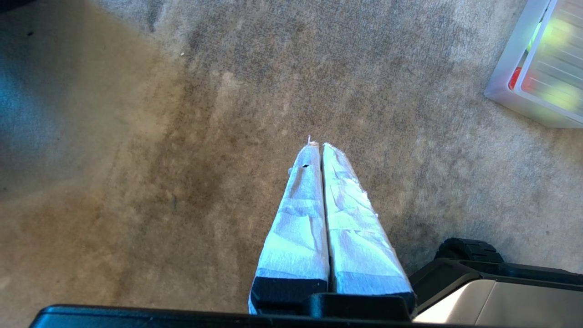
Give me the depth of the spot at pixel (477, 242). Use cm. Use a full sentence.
From the viewpoint of this photo, the spot at pixel (477, 242) is 51 centimeters away.
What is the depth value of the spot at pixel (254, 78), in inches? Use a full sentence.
From the lens, the spot at pixel (254, 78) is about 22 inches away.
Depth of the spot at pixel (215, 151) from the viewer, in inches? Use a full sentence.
The distance from the camera to the spot at pixel (215, 151) is 22 inches.
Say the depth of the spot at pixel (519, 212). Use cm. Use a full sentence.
The camera sees the spot at pixel (519, 212) at a depth of 59 centimeters.
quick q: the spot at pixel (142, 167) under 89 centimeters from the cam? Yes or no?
Yes
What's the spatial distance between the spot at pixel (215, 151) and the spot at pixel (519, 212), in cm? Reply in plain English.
Straight-line distance, the spot at pixel (215, 151) to the spot at pixel (519, 212): 62 centimeters.
